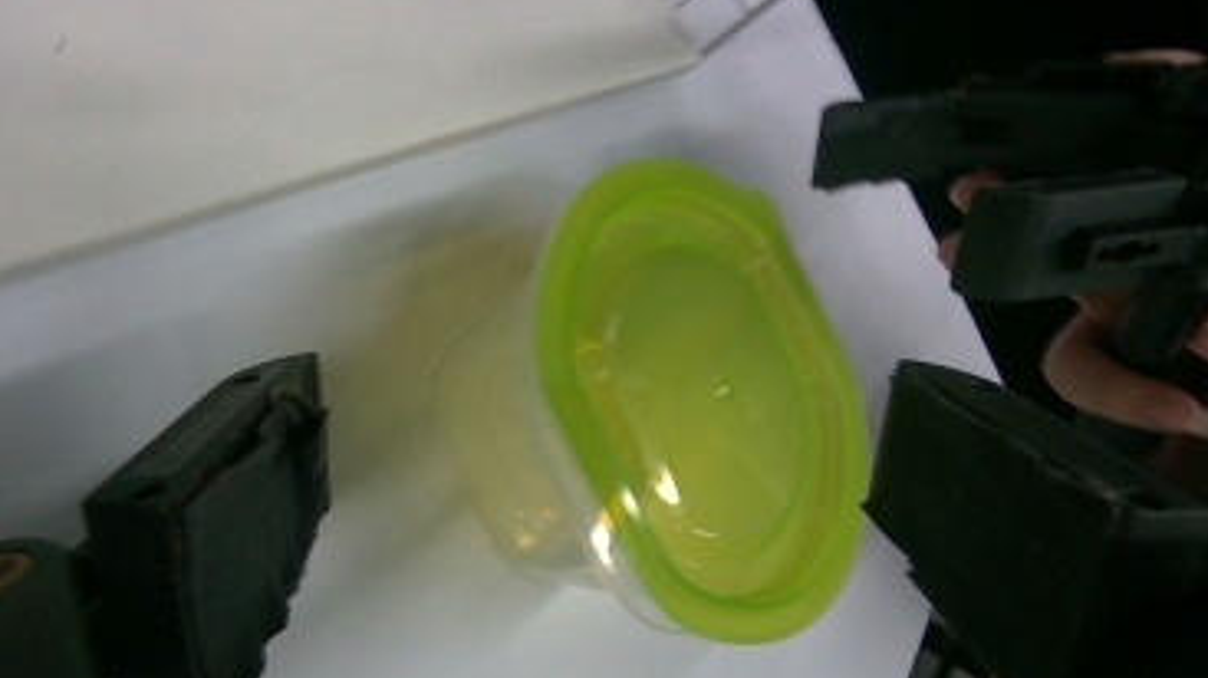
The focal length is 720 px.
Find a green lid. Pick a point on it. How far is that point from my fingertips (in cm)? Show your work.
Where the fingertips would meet: pixel (597, 423), depth ≈ 11.4 cm
Green lid: pixel (699, 383), depth ≈ 15.2 cm
Ahead = object depth − fingertip depth = 15.2 − 11.4 = 3.8 cm
Right of the fingertips ≈ 2.5 cm
Down from the fingertips ≈ -0.6 cm
Total distance = √(ahead² + right² + down²) = √(3.8² + 2.5² + (-0.6)²) = 4.6 cm
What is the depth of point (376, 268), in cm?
17.8
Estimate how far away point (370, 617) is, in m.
0.15
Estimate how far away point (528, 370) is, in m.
0.12
